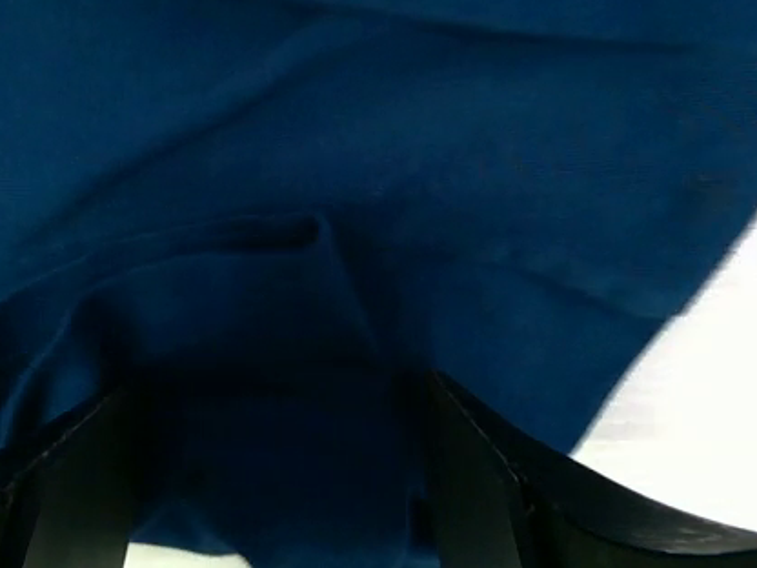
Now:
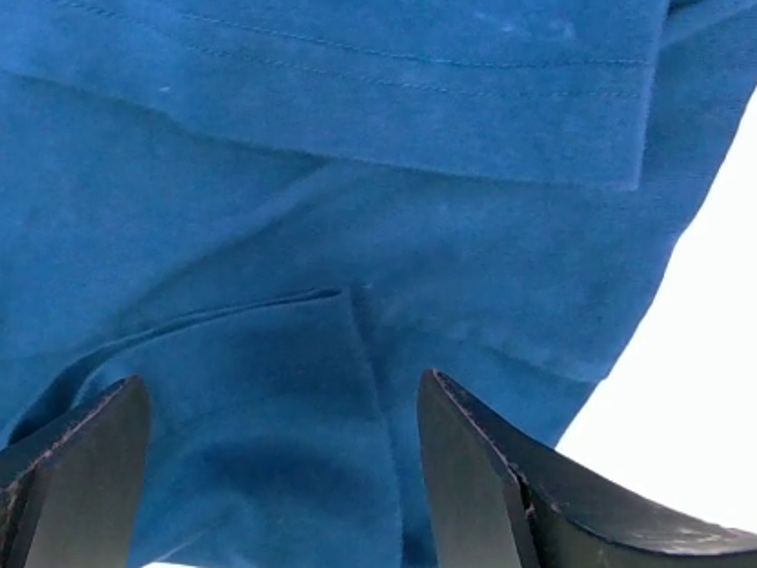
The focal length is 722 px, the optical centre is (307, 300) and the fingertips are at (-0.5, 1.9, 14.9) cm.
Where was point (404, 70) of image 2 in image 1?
out of view
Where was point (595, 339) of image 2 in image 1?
[675, 263]
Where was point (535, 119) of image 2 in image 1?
out of view
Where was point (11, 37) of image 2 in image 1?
out of view
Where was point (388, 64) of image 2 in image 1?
out of view
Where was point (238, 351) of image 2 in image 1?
[203, 283]
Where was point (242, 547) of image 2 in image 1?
[212, 521]
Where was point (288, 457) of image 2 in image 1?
[269, 417]
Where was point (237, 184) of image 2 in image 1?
[192, 49]
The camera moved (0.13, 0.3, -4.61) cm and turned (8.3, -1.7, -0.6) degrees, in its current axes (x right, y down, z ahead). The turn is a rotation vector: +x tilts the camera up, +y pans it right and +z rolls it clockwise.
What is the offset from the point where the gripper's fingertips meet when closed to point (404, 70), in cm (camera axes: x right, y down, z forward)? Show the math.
In image 1: out of view, so can't triangulate
Depth by eye ≈ 15.6 cm
Right of the camera = (x - centre x) * depth / focal length = (404 - 307) * 15.6 / 722 = 2.1 cm
Down from the camera = (y - centre y) * depth / focal length = (70 - 300) * 15.6 / 722 = -5.0 cm
From the fingertips = (right, down, depth) - fingertips = (2.1, -5.0, 15.6) - (-0.5, 1.9, 14.9) = (2.6, -6.9, 0.7) cm
Is that point where the fingertips would close? no
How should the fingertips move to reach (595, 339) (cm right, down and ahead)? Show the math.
In image 1: (675, 263)
Lens distortion: small
Without the rotation = (675, 263) rotated by (-8.3, 1.7, 0.6) degrees = (704, 372)
Parallax in x = 704 - 595 = 109 px
Pixels from centre = 704 - 307 = 397 px
Depth = (focal length * move right - pixels from centre * move ahead) / parallax = (722 * 0.13 - 397 * (-4.61)) / 109 = (93.86 - (-1830.17)) / 109 = 1924.03 / 109 = 17.7 cm
Right of the camera = (x - centre x) * depth / focal length = (595 - 307) * 17.7 / 722 = 7.1 cm
Down from the camera = (y - centre y) * depth / focal length = (339 - 300) * 17.7 / 722 = 1.0 cm
From the fingertips = (right, down, depth) - fingertips = (7.1, 1.0, 17.7) - (-0.5, 1.9, 14.9) = (7.6, -0.9, 2.8) cm
Is that point where the fingertips would close? no
